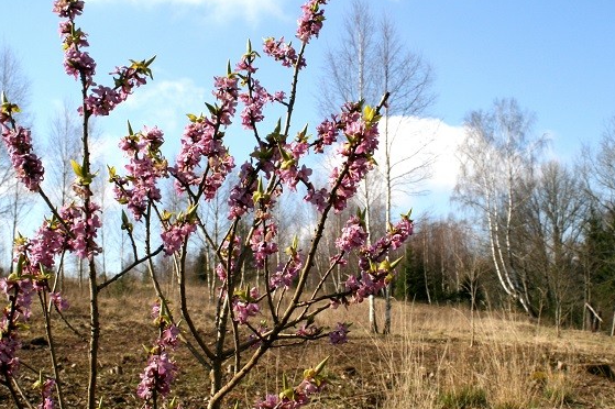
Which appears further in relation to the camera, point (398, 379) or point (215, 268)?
point (398, 379)

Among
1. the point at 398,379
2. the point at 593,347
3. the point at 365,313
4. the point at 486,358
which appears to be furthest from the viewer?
the point at 365,313

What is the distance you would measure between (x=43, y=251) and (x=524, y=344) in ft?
18.7

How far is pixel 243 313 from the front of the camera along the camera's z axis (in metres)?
2.15

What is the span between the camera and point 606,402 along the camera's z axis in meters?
5.13

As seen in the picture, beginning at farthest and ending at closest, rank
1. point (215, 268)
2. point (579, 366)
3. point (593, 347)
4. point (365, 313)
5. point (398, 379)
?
point (365, 313), point (593, 347), point (579, 366), point (398, 379), point (215, 268)

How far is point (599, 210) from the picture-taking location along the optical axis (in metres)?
29.2

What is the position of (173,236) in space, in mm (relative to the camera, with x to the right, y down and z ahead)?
(-381, 92, 1799)

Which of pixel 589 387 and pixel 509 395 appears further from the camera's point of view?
pixel 589 387

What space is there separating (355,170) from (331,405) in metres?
3.33

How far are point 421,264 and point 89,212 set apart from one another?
1404 inches

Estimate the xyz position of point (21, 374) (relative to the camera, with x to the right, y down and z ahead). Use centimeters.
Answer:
(-232, 138, 515)

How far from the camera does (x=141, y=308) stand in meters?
14.5

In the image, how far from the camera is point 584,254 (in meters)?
29.0

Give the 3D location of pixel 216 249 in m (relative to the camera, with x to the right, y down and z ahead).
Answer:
(-0.29, 0.14, 2.03)

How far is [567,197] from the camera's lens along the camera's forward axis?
32337mm

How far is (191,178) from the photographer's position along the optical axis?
2.04 m

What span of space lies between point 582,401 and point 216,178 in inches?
174

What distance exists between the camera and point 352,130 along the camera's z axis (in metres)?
1.70

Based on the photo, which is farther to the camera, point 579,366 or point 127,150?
point 579,366

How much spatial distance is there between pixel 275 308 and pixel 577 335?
1608 centimetres

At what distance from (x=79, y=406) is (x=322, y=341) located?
348 cm

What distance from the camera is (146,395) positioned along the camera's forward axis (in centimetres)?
200
